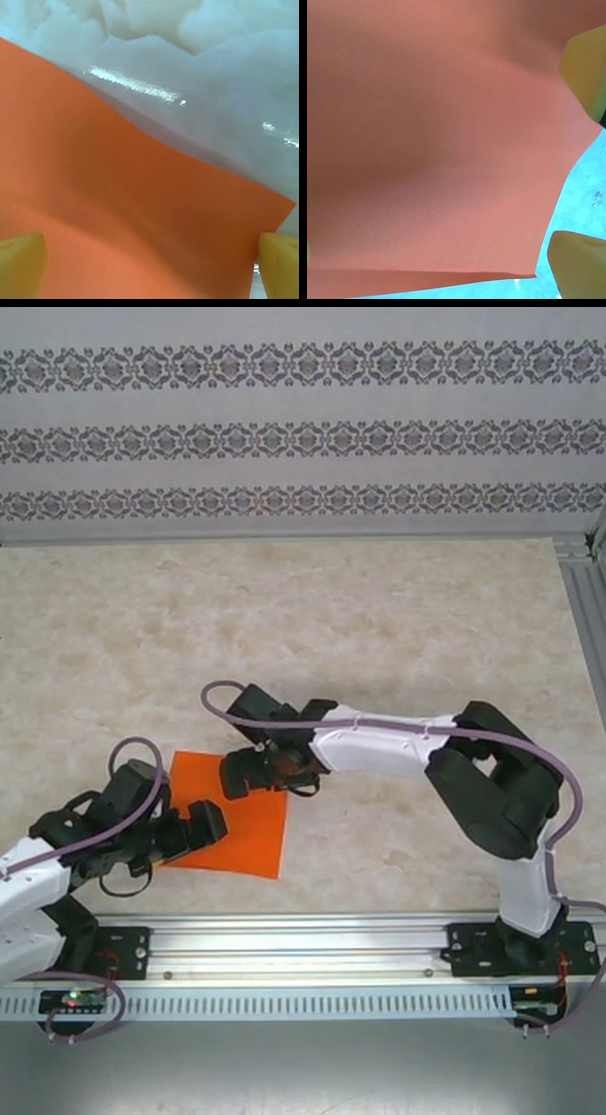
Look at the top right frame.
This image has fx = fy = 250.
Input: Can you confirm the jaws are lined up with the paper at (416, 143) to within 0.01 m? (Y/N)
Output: N
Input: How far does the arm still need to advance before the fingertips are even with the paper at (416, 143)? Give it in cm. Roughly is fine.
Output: Estimated 3 cm.
